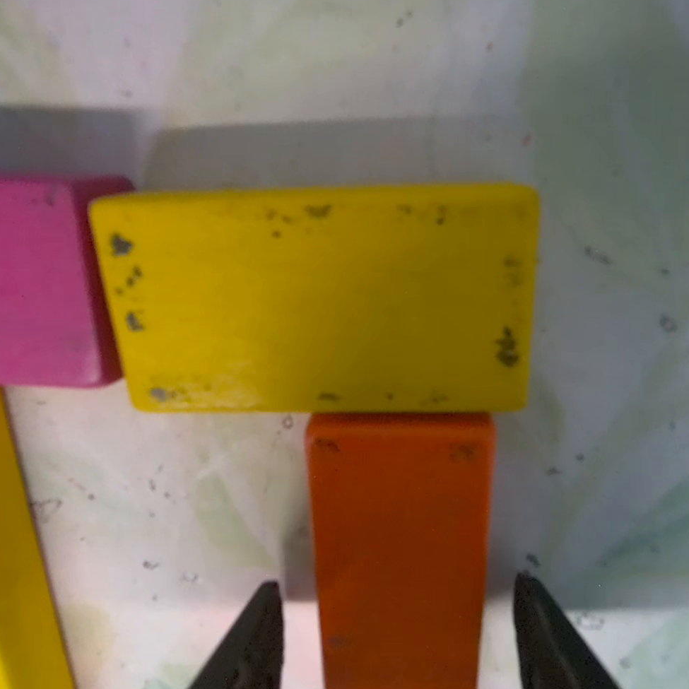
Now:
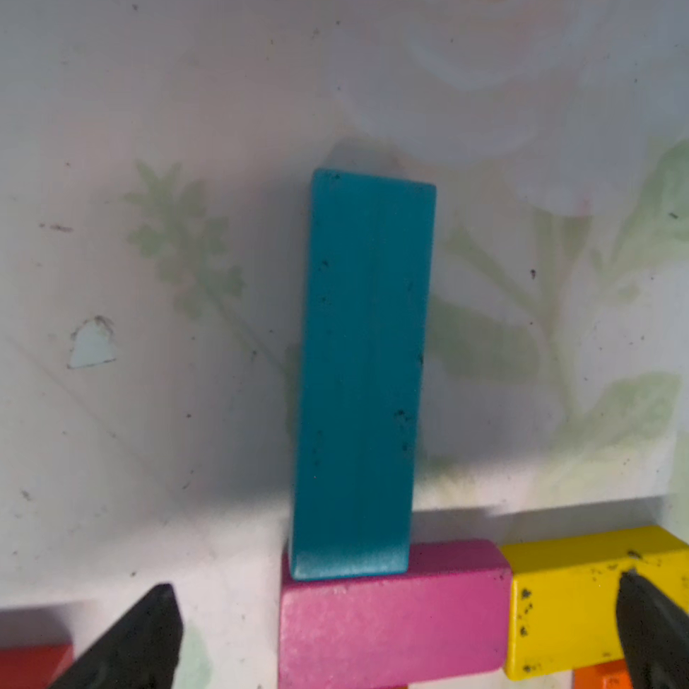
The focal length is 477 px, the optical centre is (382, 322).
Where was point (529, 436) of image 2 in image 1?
out of view
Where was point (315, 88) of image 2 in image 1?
out of view
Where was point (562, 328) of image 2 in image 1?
out of view
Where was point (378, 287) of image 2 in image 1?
out of view
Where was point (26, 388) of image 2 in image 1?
out of view
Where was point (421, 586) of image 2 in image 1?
out of view
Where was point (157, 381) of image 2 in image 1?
out of view
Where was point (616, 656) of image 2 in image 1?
[328, 397]
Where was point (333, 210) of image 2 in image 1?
out of view
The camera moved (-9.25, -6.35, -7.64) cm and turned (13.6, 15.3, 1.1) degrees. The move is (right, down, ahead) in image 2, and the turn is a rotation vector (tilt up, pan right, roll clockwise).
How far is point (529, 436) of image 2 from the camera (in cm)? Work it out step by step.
Match in image 1: out of view, so can't triangulate
Depth ≈ 14.0 cm
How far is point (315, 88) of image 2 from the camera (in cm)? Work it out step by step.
Match in image 1: out of view, so can't triangulate
Depth ≈ 11.8 cm
